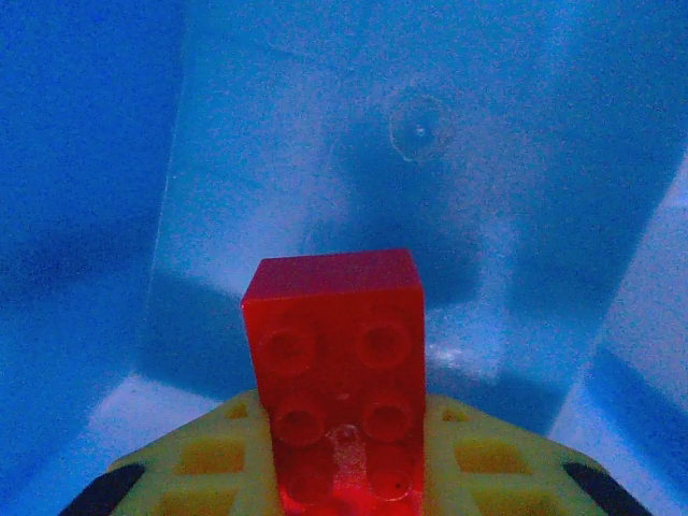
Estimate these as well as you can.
Query: So which is further, the red lego at x=335, y=355 or the blue floor at x=462, y=194?
Result: blue floor
Query: hey which is further back, the point at x=467, y=441 or the point at x=131, y=345
Result: point at x=131, y=345
Query: Please estimate how far the point at x=180, y=188 lies from the blue floor at x=462, y=194. Use m. Roughly is fine. Digits only.
Result: 0.08
Query: I'd like the distance from the camera to the point at x=661, y=118. Use m. Roughly is fine. Digits only.
Result: 0.10
Query: Please report the distance between the lens and the point at x=200, y=233. Use m. Roughly is fine. Digits only.
Result: 0.12
Query: What's the depth of the point at x=345, y=41 in this frame (m)? Roughly is fine. Digits only.
Result: 0.10
Query: From the camera, how far is the point at x=180, y=188 (m)? Roughly is fine. Digits only.
Result: 0.12
Query: what is distance of the point at x=417, y=130 to the camera
Use m. Roughly is fine. Digits only.
Result: 0.11
